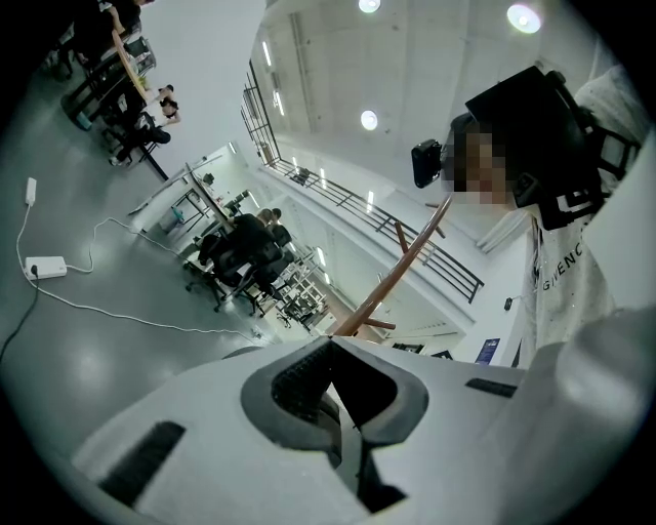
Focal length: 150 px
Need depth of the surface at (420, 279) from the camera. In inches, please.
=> Around 124.9 inches.
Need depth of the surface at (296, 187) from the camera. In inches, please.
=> Around 183.7 inches.
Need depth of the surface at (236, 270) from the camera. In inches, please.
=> Around 60.2 inches.
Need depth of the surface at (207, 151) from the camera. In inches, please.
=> Around 108.3 inches.
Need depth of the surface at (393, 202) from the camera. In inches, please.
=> Around 185.9 inches.
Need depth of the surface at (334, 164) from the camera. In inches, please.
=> Around 229.8 inches.
